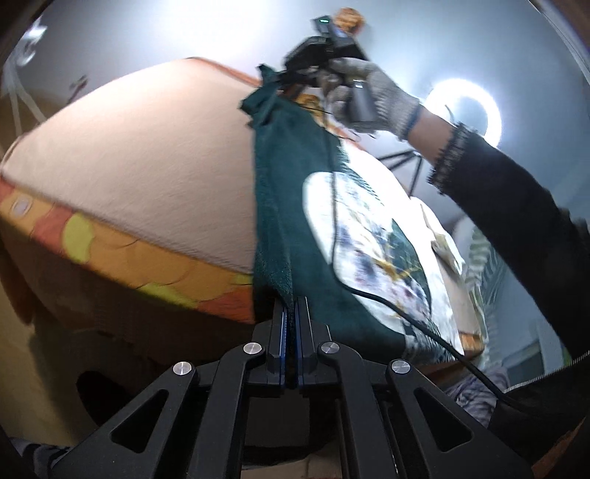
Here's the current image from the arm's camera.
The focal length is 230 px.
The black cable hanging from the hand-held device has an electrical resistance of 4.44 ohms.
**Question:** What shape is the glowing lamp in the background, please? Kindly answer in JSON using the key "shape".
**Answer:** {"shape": "ring"}

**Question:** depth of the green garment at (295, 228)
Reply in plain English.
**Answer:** The green garment at (295, 228) has a depth from the camera of 21.0 centimeters.

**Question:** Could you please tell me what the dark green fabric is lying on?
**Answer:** A beige-covered table

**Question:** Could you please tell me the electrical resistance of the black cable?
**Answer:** 4.44 ohms

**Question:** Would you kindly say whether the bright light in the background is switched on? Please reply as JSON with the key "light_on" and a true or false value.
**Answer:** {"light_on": true}

